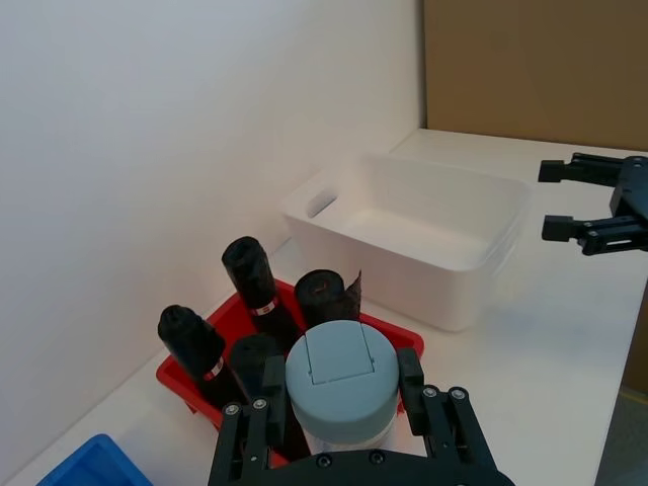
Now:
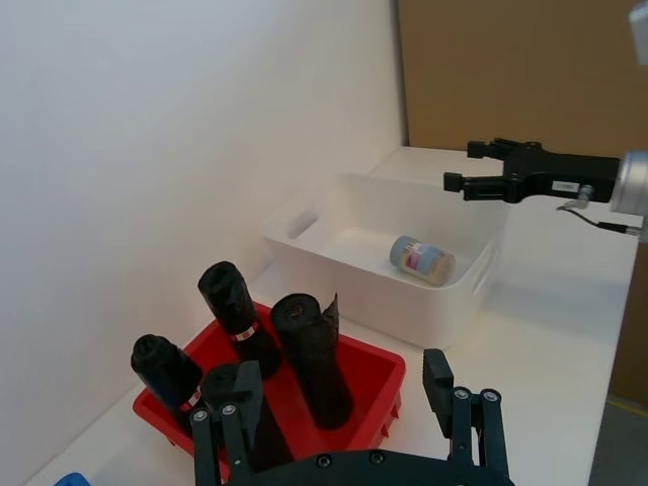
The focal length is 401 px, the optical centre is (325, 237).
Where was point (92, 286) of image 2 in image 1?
[117, 256]
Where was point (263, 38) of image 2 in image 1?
[288, 13]
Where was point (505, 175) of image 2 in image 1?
moved
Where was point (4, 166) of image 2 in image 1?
[36, 136]
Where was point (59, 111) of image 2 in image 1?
[88, 83]
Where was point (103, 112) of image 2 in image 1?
[131, 85]
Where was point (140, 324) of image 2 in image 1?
[162, 294]
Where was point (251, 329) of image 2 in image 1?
[271, 304]
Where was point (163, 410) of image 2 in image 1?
[185, 378]
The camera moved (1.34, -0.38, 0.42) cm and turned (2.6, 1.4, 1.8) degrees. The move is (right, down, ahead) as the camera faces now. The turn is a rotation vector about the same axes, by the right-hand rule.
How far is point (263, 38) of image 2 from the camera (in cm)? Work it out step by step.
In image 1: (288, 13)
Lens distortion: small
Without the rotation = (288, 13) rotated by (-2.6, -1.4, -1.8) degrees = (272, 37)
Shift in x = 272 - 263 = 9 px, too small to triangulate
Depth by eye ~ 58.5 cm
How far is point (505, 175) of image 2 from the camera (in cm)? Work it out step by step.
In image 1: it moved, so can't triangulate
Depth by eye ~ 38.1 cm
